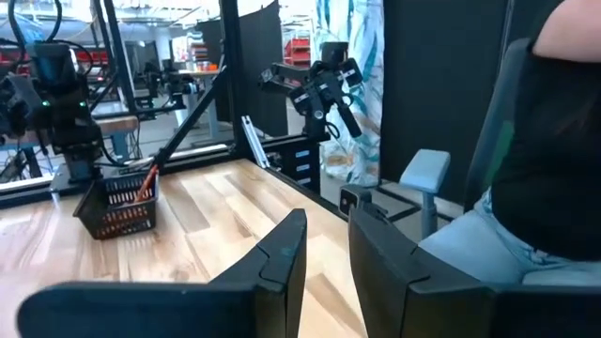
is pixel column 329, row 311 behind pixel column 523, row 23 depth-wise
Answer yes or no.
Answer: no
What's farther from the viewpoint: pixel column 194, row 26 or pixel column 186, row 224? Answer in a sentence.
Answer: Between pixel column 186, row 224 and pixel column 194, row 26, the one that lies farther from the camera is pixel column 194, row 26.
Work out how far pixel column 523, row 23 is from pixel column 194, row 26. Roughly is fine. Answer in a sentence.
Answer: The direct distance between pixel column 523, row 23 and pixel column 194, row 26 works out to 3.7 meters.
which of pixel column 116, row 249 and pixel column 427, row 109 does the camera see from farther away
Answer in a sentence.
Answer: Of pixel column 116, row 249 and pixel column 427, row 109, the more distant from the viewpoint is pixel column 427, row 109.
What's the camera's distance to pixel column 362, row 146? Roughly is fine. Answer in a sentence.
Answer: Measured from the camera, pixel column 362, row 146 is 2.5 meters away.
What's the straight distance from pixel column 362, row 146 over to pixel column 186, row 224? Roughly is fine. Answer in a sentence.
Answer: The 3D distance between pixel column 362, row 146 and pixel column 186, row 224 comes to 2.1 meters.
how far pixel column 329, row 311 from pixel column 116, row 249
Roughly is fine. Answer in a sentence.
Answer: The real-world distance between pixel column 329, row 311 and pixel column 116, row 249 is approximately 0.3 meters.
